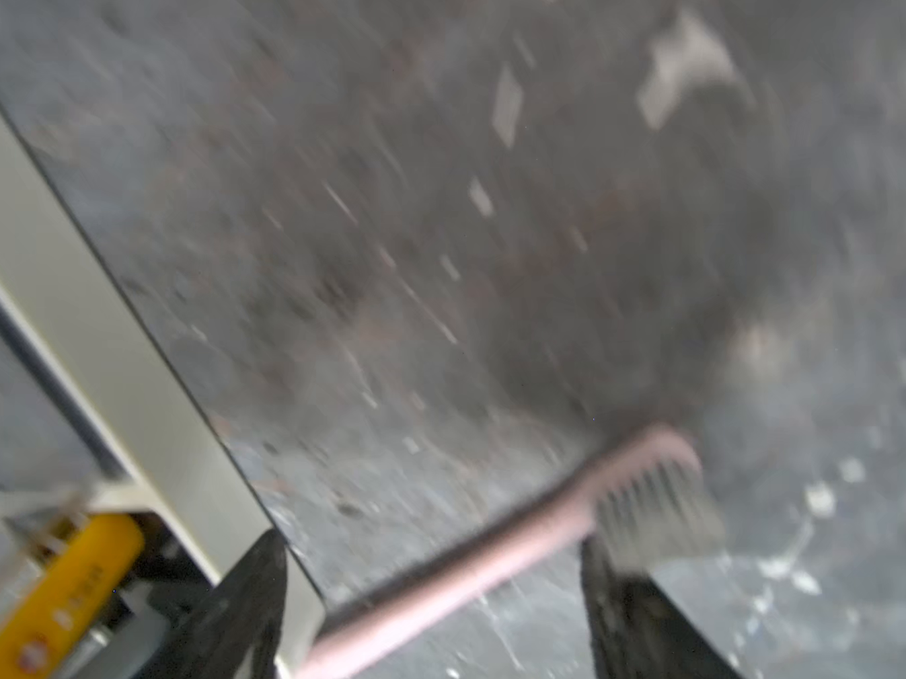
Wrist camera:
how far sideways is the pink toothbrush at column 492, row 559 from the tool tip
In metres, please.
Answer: right by 0.011 m
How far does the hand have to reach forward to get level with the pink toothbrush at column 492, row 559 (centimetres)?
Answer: 0.8 cm
